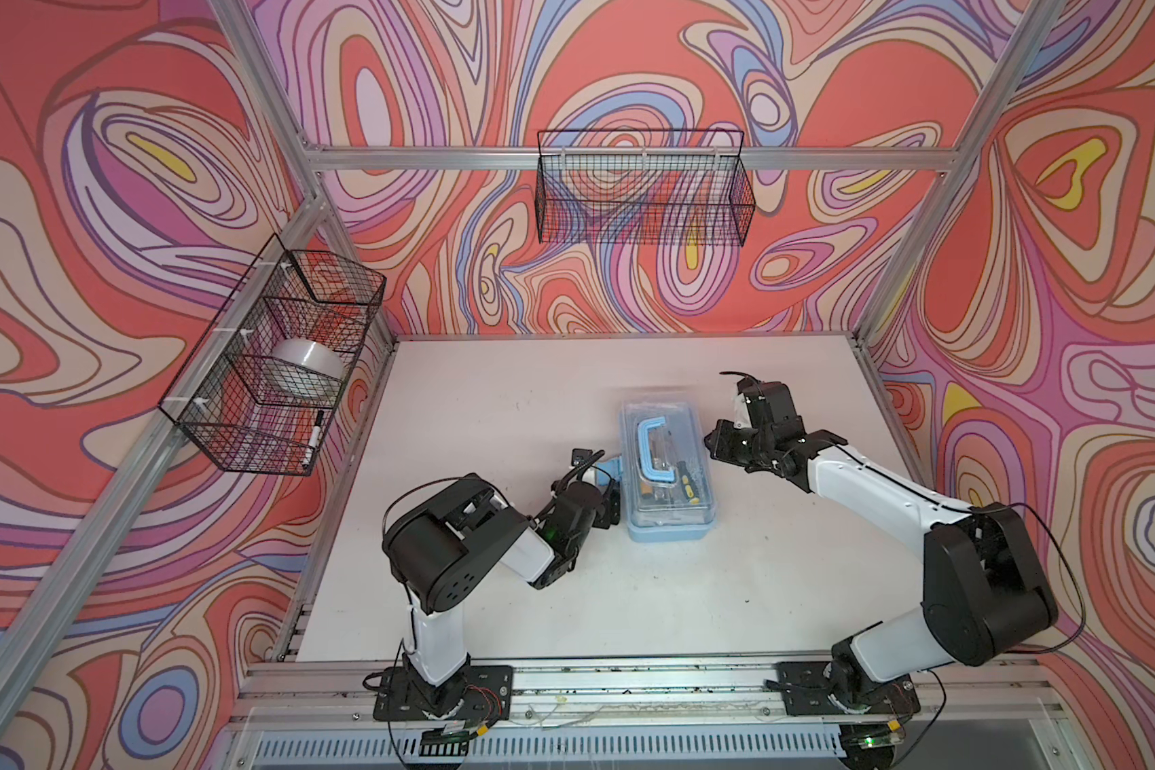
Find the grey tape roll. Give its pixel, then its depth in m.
(309, 367), 0.726 m
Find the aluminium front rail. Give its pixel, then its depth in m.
(647, 711), 0.734 m
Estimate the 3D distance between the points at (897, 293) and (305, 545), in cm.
136.2
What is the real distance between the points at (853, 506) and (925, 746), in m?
0.410
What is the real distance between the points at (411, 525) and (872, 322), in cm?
116.6
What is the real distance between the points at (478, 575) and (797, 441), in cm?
43.5
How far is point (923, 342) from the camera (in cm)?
105.7
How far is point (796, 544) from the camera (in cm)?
90.4
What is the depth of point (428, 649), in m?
0.577
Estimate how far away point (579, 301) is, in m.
1.205
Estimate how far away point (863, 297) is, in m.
1.209
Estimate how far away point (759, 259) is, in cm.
113.2
